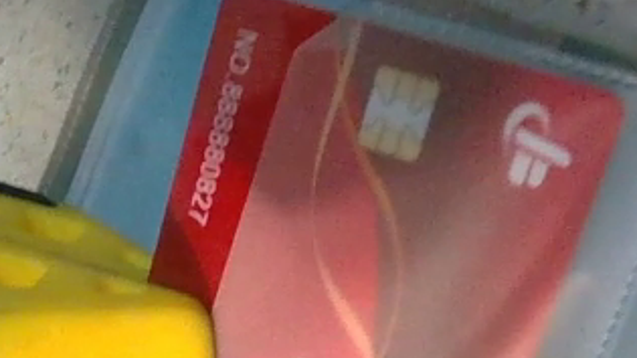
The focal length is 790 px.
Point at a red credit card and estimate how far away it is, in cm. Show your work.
Position in the image: (383, 197)
Endpoints: (160, 243), (539, 345)
Apparent size = √((539 - 160)² + (345 - 243)²) = 392 px
Physical size ≈ 5.3 cm
Distance = focal length · physical size / apparent size = 790 · 5.3 / 392 = 10.7 cm
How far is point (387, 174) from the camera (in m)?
0.10
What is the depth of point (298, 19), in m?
0.10
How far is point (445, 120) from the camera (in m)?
0.10
